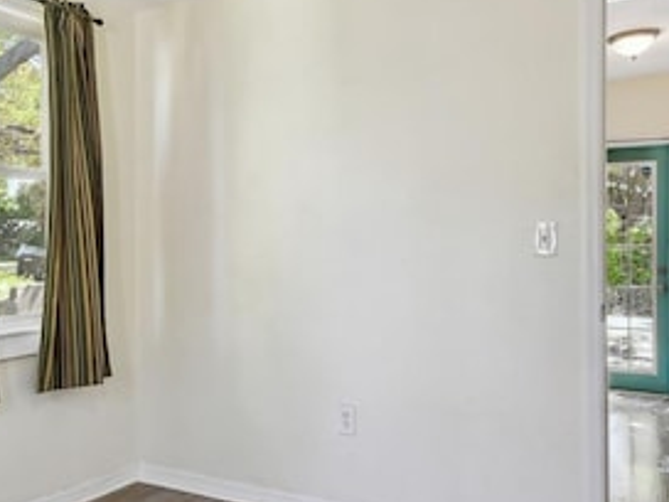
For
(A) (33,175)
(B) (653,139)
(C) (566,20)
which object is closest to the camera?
(C) (566,20)

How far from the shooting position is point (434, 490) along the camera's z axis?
9.70 feet

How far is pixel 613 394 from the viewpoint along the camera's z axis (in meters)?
5.79

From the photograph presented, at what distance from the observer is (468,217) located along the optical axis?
2839mm

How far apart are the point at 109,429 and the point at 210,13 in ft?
7.03

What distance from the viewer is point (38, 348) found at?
3098 millimetres

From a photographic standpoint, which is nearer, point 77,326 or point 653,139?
point 77,326

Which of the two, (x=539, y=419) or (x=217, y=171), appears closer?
(x=539, y=419)

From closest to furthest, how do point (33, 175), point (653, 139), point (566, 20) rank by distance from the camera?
point (566, 20)
point (33, 175)
point (653, 139)

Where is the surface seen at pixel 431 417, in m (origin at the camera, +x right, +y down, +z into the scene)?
(0.38, 0.67, 2.95)

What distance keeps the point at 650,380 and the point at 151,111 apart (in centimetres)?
440

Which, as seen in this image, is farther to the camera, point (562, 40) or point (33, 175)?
point (33, 175)

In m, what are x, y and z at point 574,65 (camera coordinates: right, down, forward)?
(0.86, -0.68, 2.61)

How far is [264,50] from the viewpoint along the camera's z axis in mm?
3303

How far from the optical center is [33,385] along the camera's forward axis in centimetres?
310

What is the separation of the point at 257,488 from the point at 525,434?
1.33 metres

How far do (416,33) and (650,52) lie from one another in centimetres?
273

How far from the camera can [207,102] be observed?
3.46m

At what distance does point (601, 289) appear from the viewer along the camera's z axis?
2.60 m

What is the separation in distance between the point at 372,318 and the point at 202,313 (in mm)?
938

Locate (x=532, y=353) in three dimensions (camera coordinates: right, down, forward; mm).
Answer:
(727, 373, 2732)

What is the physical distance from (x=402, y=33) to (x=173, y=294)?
1726 mm

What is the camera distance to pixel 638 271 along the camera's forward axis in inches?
230
